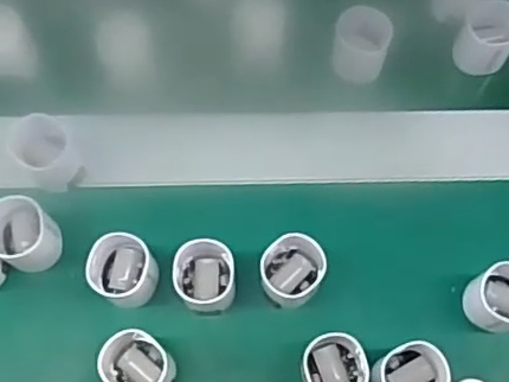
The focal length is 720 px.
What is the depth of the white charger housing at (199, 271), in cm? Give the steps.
Edges: (204, 238), (204, 313)
Real size ~ 3.7 cm
Apparent size = 313 - 238 = 75 px
Depth = focal length * real size / apparent size = 720 * 3.7 / 75 = 35.5 cm
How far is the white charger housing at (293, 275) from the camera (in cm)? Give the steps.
Edges: (294, 232), (294, 307)
Real size ~ 3.7 cm
Apparent size = 307 - 232 = 75 px
Depth = focal length * real size / apparent size = 720 * 3.7 / 75 = 35.5 cm
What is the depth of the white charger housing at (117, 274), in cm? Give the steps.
Edges: (121, 232), (121, 307)
Real size ~ 3.7 cm
Apparent size = 307 - 232 = 75 px
Depth = focal length * real size / apparent size = 720 * 3.7 / 75 = 35.5 cm
